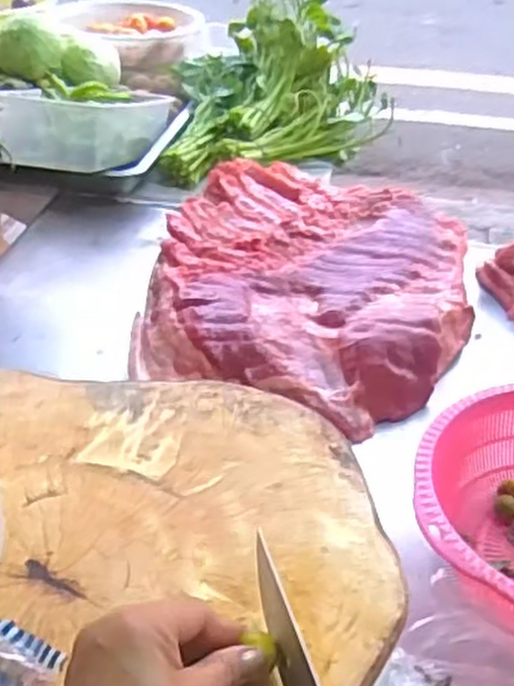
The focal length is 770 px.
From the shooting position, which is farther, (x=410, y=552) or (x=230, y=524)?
(x=410, y=552)

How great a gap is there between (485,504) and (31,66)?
2.820 ft

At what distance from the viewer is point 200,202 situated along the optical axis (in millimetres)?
890

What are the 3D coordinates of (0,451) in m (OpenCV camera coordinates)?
(-0.177, 0.075, 0.537)

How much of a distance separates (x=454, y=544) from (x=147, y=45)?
1.062 meters

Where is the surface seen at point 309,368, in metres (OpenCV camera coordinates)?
(0.049, 0.024, 0.708)

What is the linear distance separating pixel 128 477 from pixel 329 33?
0.863 metres

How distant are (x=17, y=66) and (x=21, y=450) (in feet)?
2.393

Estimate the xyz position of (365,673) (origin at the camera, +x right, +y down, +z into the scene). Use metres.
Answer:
(0.061, 0.184, 0.421)

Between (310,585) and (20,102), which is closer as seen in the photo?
(310,585)

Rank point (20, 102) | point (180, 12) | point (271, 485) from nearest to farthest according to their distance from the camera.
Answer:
point (271, 485), point (20, 102), point (180, 12)

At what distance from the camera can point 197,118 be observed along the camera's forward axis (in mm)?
1102

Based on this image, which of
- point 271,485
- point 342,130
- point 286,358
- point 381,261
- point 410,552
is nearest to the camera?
point 271,485

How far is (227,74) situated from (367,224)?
45.9cm

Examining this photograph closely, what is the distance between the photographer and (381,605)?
0.451m

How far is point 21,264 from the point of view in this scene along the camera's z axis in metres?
0.896

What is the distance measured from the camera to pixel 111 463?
0.531m

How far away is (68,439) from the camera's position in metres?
0.547

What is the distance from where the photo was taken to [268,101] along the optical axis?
110.8cm

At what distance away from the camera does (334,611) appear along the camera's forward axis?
44.9cm

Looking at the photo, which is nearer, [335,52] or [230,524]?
[230,524]

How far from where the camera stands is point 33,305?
2.743 ft

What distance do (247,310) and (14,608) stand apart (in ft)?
1.233
